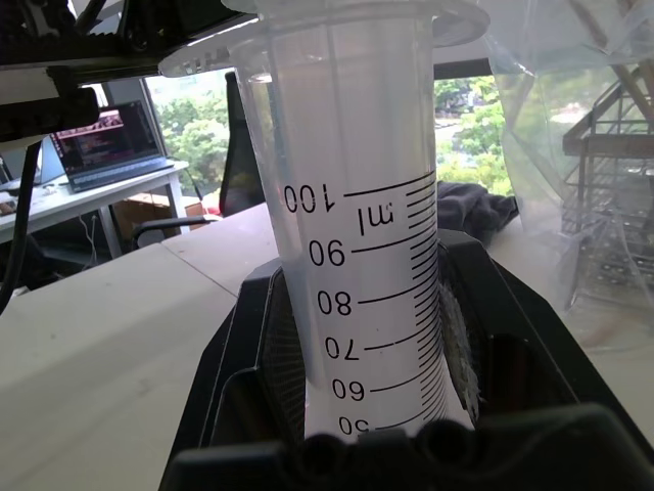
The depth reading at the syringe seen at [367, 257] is 2.9 in.
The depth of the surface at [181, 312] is 15.3 in.
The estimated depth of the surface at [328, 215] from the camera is 2.8 in.
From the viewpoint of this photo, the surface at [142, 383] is 11.8 in away.
